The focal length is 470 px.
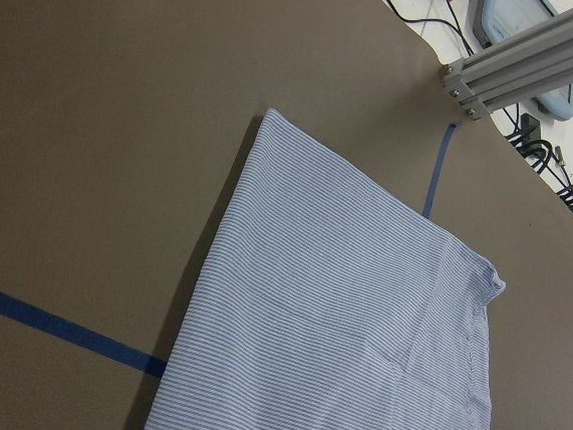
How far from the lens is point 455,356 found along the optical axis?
0.447 meters

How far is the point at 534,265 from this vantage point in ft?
1.886

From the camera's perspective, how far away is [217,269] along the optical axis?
0.317 meters

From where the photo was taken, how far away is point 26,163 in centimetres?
26.4

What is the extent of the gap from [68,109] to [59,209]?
61 mm

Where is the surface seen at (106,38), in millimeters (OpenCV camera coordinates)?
(-115, -112, 303)

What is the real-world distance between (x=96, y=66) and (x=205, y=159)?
88 millimetres

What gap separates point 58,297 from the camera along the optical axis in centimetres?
26.1

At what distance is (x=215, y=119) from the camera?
34.0 cm

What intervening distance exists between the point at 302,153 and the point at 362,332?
155mm

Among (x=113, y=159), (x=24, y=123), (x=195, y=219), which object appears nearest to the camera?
(x=24, y=123)

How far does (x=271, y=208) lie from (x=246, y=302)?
7.4cm

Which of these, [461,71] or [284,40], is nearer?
[284,40]

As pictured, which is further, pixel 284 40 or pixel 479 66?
pixel 479 66

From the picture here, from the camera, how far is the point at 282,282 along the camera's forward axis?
347mm

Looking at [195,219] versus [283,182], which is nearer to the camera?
[195,219]

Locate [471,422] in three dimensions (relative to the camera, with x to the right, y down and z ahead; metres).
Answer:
(0.179, 0.201, 0.444)

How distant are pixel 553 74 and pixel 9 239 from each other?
47.1 centimetres

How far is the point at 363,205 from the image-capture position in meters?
0.409

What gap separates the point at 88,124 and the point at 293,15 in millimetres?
205

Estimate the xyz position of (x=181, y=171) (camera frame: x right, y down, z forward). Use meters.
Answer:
(-0.071, -0.029, 0.317)

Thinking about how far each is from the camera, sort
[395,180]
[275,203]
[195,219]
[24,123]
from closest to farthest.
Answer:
[24,123] → [195,219] → [275,203] → [395,180]

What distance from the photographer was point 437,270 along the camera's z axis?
446mm
